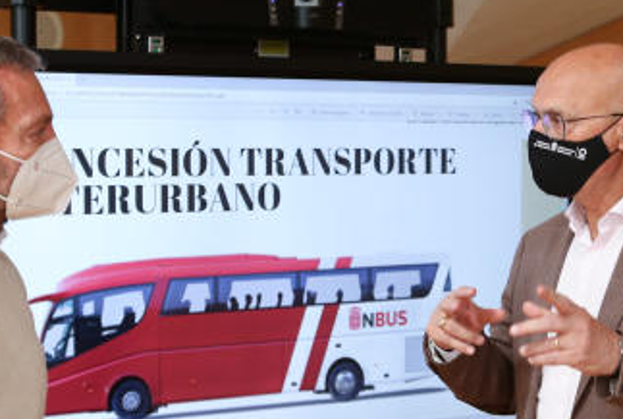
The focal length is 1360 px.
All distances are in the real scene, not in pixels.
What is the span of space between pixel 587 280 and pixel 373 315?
79 cm

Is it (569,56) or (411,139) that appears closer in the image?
(569,56)

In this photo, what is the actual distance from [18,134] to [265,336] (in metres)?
1.06

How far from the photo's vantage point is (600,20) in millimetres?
8032

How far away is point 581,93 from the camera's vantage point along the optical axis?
2.31 m

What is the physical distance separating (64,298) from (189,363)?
12.3 inches

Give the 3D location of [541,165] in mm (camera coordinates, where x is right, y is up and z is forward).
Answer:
(396, 77, 2331)

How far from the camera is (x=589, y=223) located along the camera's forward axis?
2.37 meters

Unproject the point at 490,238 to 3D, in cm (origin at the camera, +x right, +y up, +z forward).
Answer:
(42, -7, 317)

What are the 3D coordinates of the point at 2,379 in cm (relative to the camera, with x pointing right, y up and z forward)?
(-44, -24, 195)

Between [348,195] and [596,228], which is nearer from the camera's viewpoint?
[596,228]

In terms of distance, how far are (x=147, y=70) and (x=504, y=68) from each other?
92 centimetres

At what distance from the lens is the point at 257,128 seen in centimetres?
288

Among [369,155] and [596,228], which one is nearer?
[596,228]

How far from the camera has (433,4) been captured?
10.8ft

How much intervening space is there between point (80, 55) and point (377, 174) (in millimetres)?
724

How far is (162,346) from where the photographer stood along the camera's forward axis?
280 cm

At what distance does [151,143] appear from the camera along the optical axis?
2.76 meters

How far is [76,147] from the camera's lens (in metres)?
2.67

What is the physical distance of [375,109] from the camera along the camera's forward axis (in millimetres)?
3023

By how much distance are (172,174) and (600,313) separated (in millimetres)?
965
